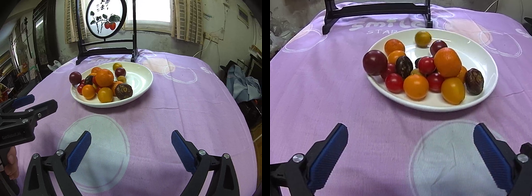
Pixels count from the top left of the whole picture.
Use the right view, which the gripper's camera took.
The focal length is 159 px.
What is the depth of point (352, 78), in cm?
28.8
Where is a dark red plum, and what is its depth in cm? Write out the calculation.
Location: (374, 62)
Opposite edges: (362, 62), (387, 62)
Apparent size = 387 − 362 = 25 px
Real size ≈ 3.9 cm
Distance from the camera = focal length × real size ÷ apparent size = 159 × 3.9 ÷ 25 = 24.8 cm
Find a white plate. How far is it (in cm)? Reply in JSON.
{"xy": [480, 56], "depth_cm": 32.4}
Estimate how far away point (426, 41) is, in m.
0.353
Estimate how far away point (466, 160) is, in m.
0.180
